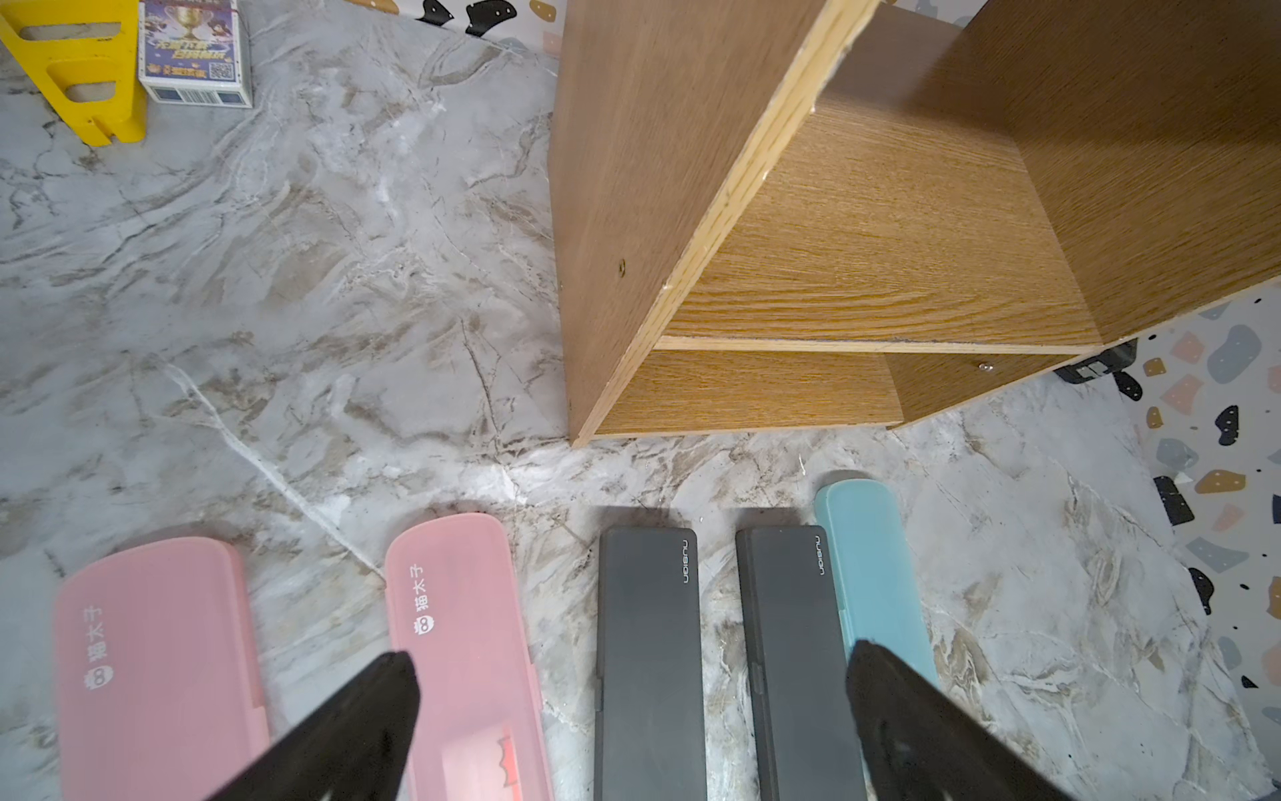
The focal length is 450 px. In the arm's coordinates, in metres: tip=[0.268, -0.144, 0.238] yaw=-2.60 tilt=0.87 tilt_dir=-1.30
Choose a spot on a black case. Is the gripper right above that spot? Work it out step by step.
Black case: pixel (651, 752)
Where the gripper would land: (530, 621)
Error right in the image ≈ 0.075 m
Error up in the image ≈ -0.069 m
Image right, in the arm's axes = (cos(yaw), sin(yaw)) = (cos(-2.60), sin(-2.60)) = (-0.857, -0.516)
Image up, in the arm's axes = (-sin(yaw), cos(yaw)) = (0.516, -0.857)
Move = error right × image right + error up × image up = 0.075 × (-0.857, -0.516) + (-0.069) × (0.516, -0.857) = (-0.100, 0.020) m
Target = tip + move = (0.268, -0.144) + (-0.100, 0.020) = (0.168, -0.124) m
Length of the move = √((-0.100)² + 0.020²) = 0.102 m
Lined up (within 0.02 m)? 0.102 ≥ 0.02, so no
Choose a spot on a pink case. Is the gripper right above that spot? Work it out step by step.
Pink case: pixel (162, 715)
Where the gripper would land: (530, 621)
Error right in the image ≈ -0.186 m
Error up in the image ≈ -0.039 m
Image right, in the arm's axes = (cos(yaw), sin(yaw)) = (cos(-2.60), sin(-2.60)) = (-0.857, -0.516)
Image up, in the arm's axes = (-sin(yaw), cos(yaw)) = (0.516, -0.857)
Move = error right × image right + error up × image up = -0.186 × (-0.857, -0.516) + (-0.039) × (0.516, -0.857) = (0.139, 0.129) m
Target = tip + move = (0.268, -0.144) + (0.139, 0.129) = (0.407, -0.015) m
Length of the move = √(0.139² + 0.129²) = 0.190 m
Lined up (within 0.02 m)? 0.190 ≥ 0.02, so no
